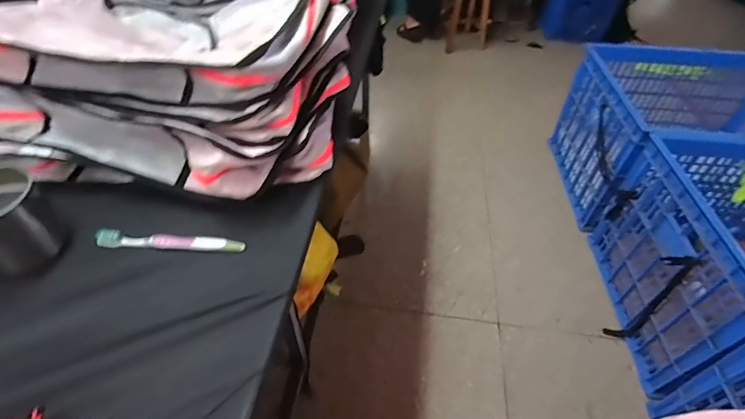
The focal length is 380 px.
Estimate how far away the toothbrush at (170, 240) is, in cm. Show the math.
Edges: (95, 237), (245, 249)
True size across the view ≈ 19.5 cm
Size in the image = √((245 - 95)² + (249 - 237)²) = 150 px
Distance = focal length · true size / size in the image = 380 · 19.5 / 150 = 49.4 cm
